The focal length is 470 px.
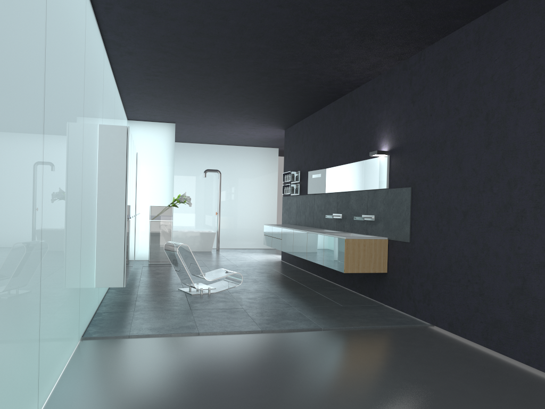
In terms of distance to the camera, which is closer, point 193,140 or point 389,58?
point 389,58

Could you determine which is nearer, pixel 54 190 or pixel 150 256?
pixel 54 190

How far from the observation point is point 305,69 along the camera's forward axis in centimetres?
773

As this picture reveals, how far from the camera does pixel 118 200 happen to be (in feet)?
21.2

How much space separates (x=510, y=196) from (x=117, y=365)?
4297 mm

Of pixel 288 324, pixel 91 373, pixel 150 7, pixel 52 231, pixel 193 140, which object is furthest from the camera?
pixel 193 140

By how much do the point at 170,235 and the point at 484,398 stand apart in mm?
9451

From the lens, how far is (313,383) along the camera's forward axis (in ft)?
13.5

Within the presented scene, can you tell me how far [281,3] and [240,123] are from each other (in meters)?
7.61

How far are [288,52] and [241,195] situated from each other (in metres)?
10.6

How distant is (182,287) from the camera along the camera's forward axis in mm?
8725

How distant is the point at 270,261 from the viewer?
532 inches

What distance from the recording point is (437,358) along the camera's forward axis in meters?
4.90

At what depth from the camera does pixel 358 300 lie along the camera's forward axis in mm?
7884

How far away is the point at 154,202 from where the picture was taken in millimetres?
12855

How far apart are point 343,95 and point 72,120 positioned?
20.1ft

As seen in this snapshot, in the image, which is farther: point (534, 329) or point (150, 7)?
point (150, 7)

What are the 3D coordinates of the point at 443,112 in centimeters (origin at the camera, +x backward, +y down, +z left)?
(-615, -134, -222)

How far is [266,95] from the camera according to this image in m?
9.53

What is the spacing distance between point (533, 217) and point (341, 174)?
4903 mm

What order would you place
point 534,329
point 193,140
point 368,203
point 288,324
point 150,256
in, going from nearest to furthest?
1. point 534,329
2. point 288,324
3. point 368,203
4. point 150,256
5. point 193,140

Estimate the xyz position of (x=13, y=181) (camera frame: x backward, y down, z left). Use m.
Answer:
(-2.61, -0.18, 1.43)

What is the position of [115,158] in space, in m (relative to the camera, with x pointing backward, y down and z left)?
(-6.44, -0.76, 2.15)
